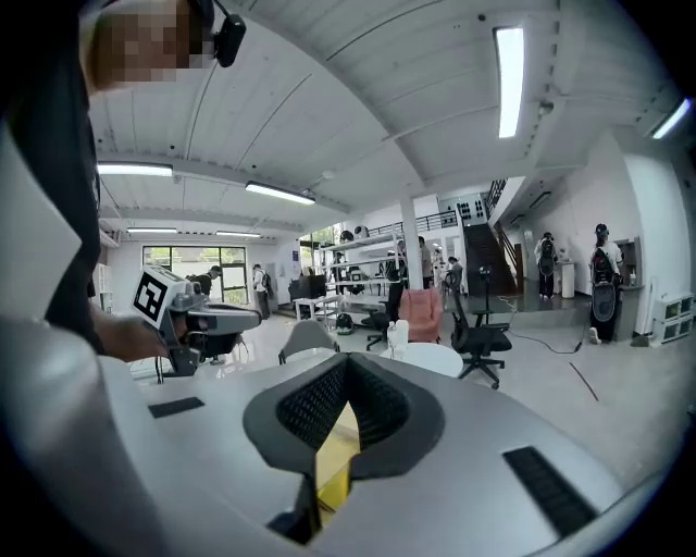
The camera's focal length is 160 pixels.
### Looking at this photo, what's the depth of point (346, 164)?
230.3cm

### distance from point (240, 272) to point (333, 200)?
425.1cm

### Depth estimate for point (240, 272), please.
531.4cm

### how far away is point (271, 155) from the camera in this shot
184.9cm

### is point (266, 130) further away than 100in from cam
nope

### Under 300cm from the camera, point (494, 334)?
yep

